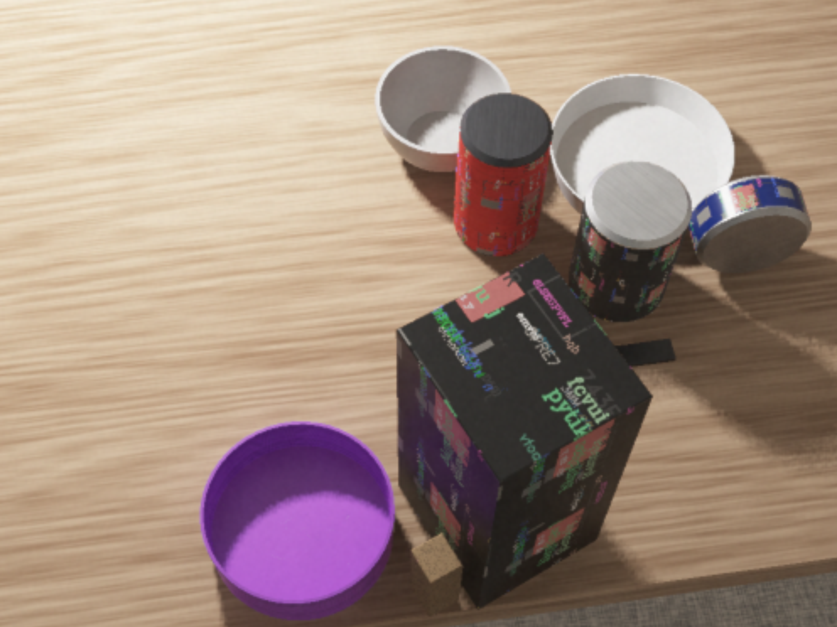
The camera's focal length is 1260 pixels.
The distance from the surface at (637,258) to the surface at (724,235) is 8.9 centimeters.
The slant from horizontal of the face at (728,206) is 36°.
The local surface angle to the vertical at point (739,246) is 0°.
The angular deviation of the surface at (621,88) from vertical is 13°.
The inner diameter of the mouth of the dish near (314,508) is 12.4 centimeters.
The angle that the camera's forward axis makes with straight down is 30°.
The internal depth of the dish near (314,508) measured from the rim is 3.4 centimeters.
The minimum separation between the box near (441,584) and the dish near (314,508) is 2.0 centimeters.
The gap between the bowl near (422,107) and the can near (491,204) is 0.5 centimeters.
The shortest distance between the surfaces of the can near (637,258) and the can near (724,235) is 1.8 centimeters.
